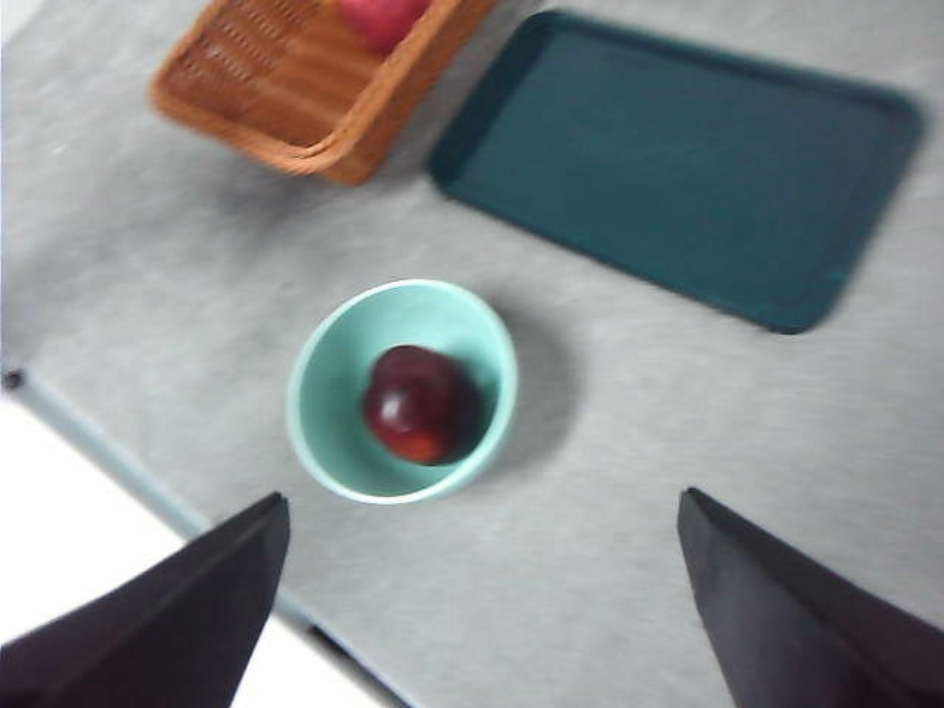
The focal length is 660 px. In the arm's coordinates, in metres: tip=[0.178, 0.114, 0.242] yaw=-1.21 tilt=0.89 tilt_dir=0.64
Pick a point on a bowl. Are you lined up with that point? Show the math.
Bowl: at (317, 415)
Where the gripper would land if lowered vertically: (635, 621)
Gap right in the image ≈ -0.149 m
Gap up in the image ≈ 0.100 m
Image right, in the arm's axes = (cos(yaw), sin(yaw)) = (cos(-1.21), sin(-1.21)) = (0.353, -0.936)
Image up, in the arm's axes = (-sin(yaw), cos(yaw)) = (0.936, 0.353)
Move = gap right * image right + gap up * image up = -0.149 * (0.353, -0.936) + 0.100 * (0.936, 0.353) = (0.041, 0.175) m
Target = tip + move = (0.178, 0.114) + (0.041, 0.175) = (0.219, 0.289) m
Length of the move = sqrt(0.041^2 + 0.175^2) = 0.180 m
Lined up (within 0.02 m)? 0.180 >= 0.02, so no
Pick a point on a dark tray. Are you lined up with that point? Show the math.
Dark tray: at (693, 162)
Where the gripper would land if lowered vertically: (635, 621)
Gap right in the image ≈ 0.061 m
Gap up in the image ≈ 0.252 m
Image right, in the arm's axes = (cos(yaw), sin(yaw)) = (cos(-1.21), sin(-1.21)) = (0.353, -0.936)
Image up, in the arm's axes = (-sin(yaw), cos(yaw)) = (0.936, 0.353)
Move = gap right * image right + gap up * image up = 0.061 * (0.353, -0.936) + 0.252 * (0.936, 0.353) = (0.257, 0.032) m
Target = tip + move = (0.178, 0.114) + (0.257, 0.032) = (0.435, 0.146) m
Length of the move = sqrt(0.257^2 + 0.032^2) = 0.259 m
Lined up (within 0.02 m)? 0.259 >= 0.02, so no
